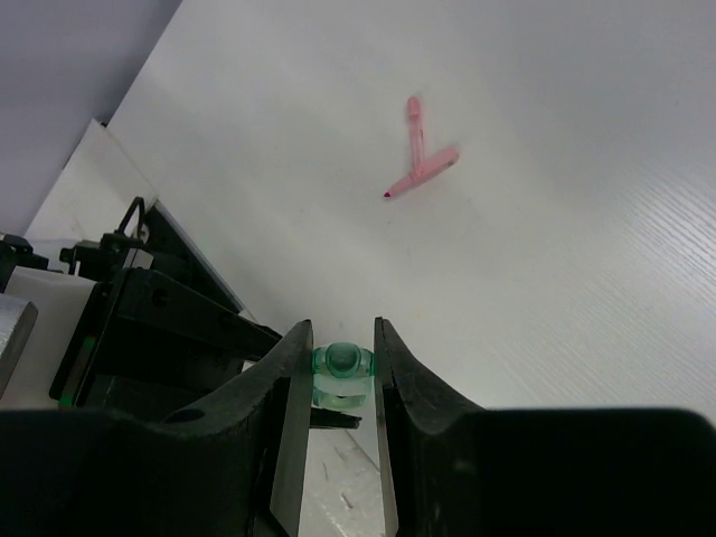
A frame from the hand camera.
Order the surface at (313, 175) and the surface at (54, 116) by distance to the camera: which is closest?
The surface at (313, 175).
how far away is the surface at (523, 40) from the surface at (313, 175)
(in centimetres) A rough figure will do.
Approx. 24cm.
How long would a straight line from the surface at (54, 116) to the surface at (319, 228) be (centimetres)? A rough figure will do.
Approx. 42cm.
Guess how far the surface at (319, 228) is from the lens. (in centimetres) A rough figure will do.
Approx. 48cm.
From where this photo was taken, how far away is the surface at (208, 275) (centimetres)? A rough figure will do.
Approx. 54cm.
